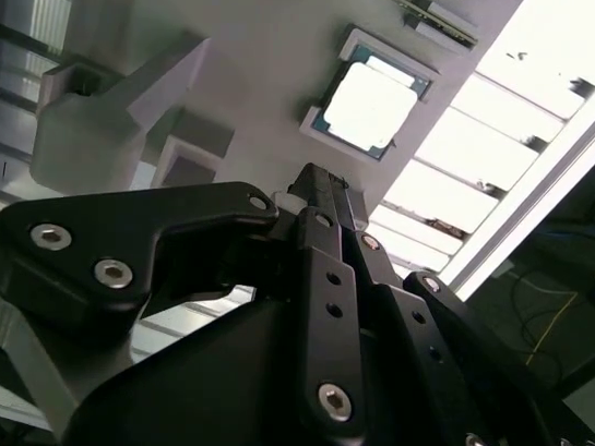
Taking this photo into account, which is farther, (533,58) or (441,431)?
(533,58)

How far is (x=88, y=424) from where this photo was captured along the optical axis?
5.3 cm

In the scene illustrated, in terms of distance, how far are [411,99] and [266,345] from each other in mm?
199

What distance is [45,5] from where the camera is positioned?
236 millimetres

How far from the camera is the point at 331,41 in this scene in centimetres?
23.9

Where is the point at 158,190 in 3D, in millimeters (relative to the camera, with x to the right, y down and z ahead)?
(-32, -8, 98)

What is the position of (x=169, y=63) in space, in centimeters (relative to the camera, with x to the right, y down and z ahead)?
(-5.7, -7.1, 18.8)

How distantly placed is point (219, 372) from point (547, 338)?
174.0cm

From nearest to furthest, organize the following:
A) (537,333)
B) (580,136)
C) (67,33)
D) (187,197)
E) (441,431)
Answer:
(441,431), (187,197), (67,33), (580,136), (537,333)

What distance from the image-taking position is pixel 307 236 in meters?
0.109

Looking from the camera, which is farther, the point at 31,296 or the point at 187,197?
the point at 187,197

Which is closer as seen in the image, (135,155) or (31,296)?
(31,296)

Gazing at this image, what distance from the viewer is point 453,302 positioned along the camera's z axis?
11.4 centimetres

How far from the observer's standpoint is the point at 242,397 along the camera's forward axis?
6.6 cm

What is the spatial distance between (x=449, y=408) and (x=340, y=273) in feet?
0.118

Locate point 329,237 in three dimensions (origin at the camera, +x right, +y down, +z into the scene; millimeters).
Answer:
(8, 4, 115)

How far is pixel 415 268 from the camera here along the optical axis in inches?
13.17

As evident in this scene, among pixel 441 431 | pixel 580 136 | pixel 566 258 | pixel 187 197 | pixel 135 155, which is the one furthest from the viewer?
pixel 566 258

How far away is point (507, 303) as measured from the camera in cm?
143.8

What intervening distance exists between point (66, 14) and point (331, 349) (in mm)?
257

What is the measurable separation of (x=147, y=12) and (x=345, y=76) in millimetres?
115

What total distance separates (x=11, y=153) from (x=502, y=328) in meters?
1.577

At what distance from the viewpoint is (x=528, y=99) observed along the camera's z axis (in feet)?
0.857
